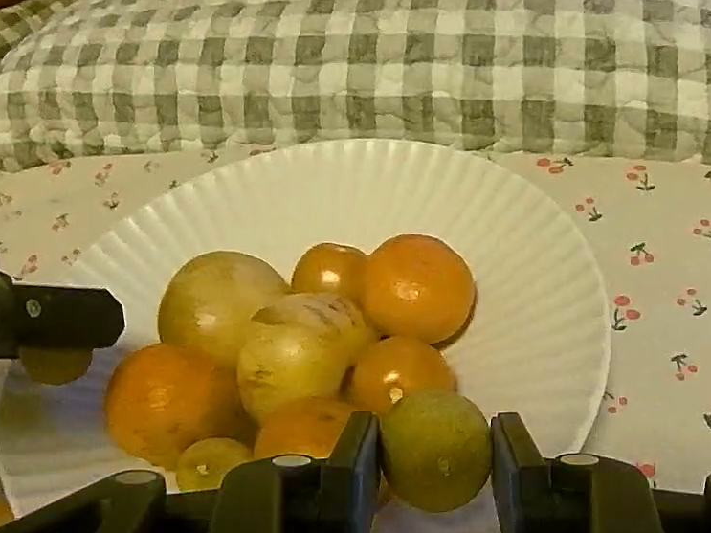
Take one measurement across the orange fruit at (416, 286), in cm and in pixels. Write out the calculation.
True size: about 3.6 cm
Opposite edges: (365, 276), (474, 299)
Apparent size = sqrt((474 - 365)^2 + (299 - 276)^2) = 111 px
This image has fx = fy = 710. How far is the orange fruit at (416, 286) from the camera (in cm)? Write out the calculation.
Distance = focal length * true size / apparent size = 710 * 3.6 / 111 = 23.0 cm
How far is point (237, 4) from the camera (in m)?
0.389
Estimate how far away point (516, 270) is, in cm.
24.2
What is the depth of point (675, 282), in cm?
27.7
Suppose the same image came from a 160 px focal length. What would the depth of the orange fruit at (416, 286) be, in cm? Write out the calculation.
Distance = focal length * true size / apparent size = 160 * 3.6 / 111 = 5.2 cm
